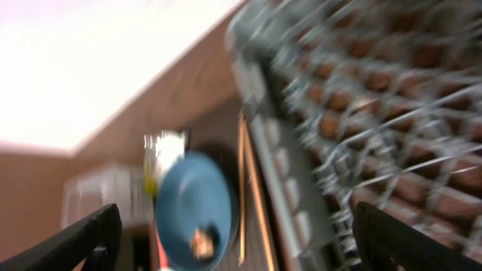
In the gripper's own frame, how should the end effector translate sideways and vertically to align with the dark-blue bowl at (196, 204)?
The in-plane displacement from the gripper axis to the dark-blue bowl at (196, 204) amounts to 8.5 cm left and 25.5 cm down.

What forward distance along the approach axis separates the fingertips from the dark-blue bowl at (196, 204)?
Looks like 30.9 cm.

